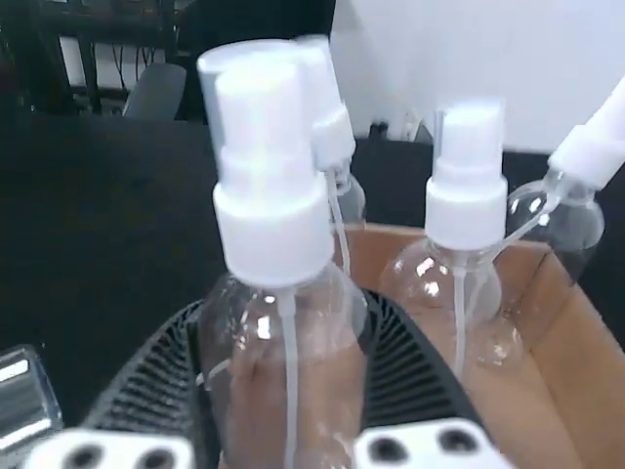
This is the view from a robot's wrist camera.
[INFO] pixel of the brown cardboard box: (558, 322)
